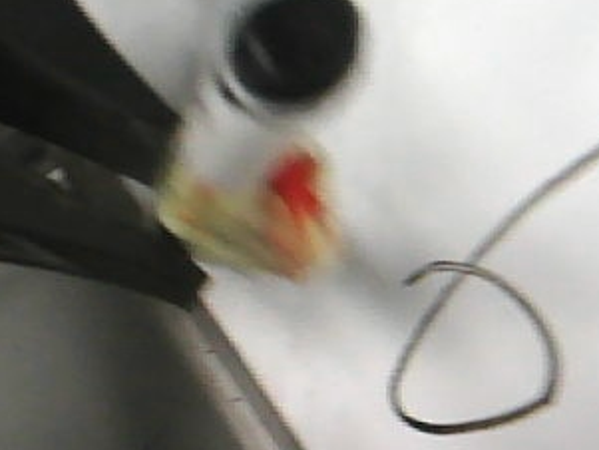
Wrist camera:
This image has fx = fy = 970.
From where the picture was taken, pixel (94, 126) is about 19.3 centimeters away.
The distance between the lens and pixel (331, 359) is 27.2 centimeters.
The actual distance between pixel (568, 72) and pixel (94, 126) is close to 10.0 centimeters.
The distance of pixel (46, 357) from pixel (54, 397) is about 6.1 centimeters.
